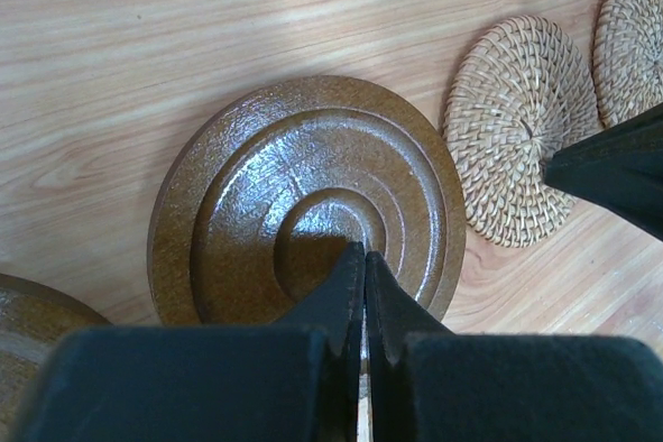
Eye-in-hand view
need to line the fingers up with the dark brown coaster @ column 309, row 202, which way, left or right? left
